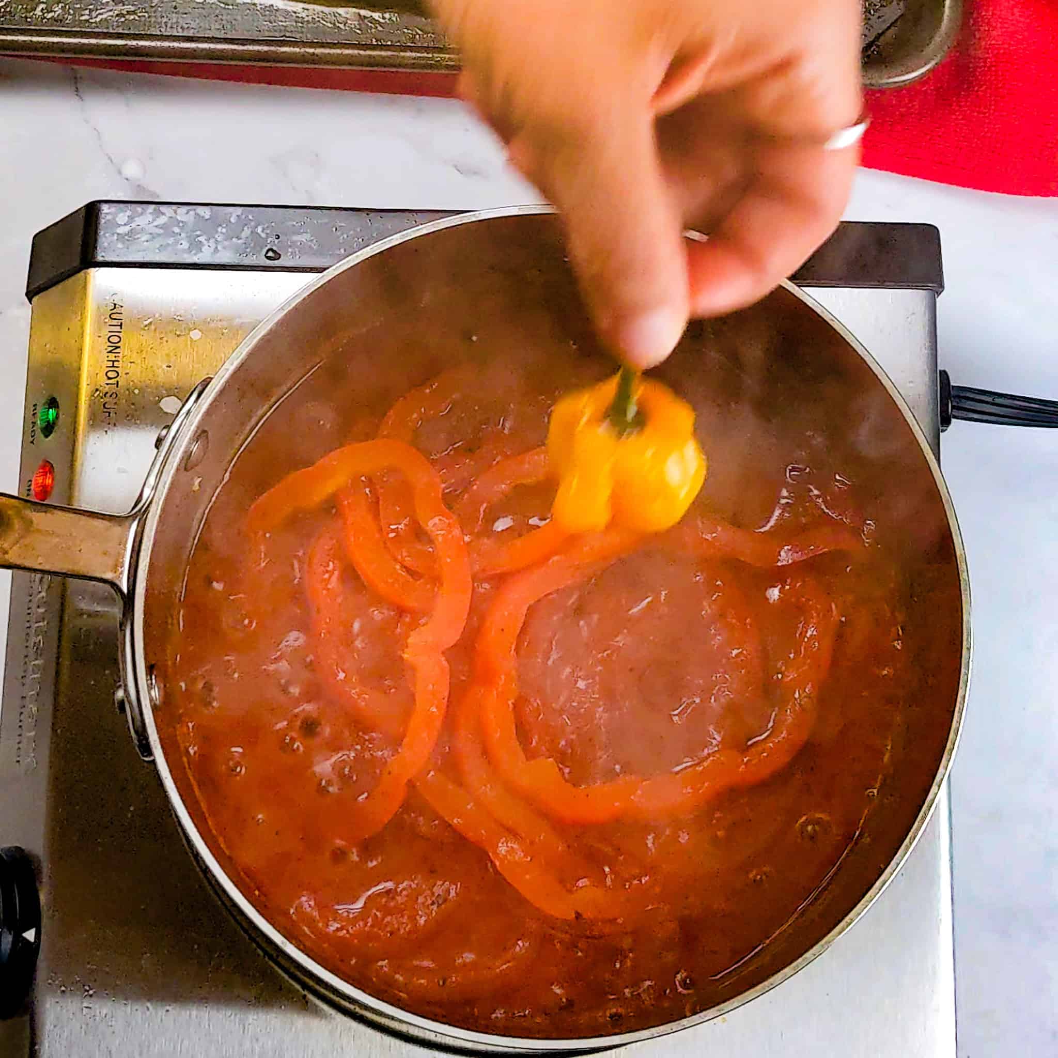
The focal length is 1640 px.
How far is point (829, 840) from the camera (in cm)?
48.7
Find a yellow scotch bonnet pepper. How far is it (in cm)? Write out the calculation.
Location: (623, 460)
Edges: (551, 471), (699, 448)
Span in pixels = sqrt((699 - 551)^2 + (471 - 448)^2) = 150 px
Actual span ≈ 4.0 cm
Distance from the camera = focal length * actual span / span in pixels = 1640 * 4.0 / 150 = 43.7 cm
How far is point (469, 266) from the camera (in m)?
0.50
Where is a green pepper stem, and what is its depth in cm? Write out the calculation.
Location: (625, 404)
Edges: (623, 436), (627, 367)
Span in pixels = sqrt((627 - 623)^2 + (436 - 367)^2) = 69 px
Actual span ≈ 1.8 cm
Distance from the camera = focal length * actual span / span in pixels = 1640 * 1.8 / 69 = 42.8 cm
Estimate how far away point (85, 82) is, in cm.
62.6
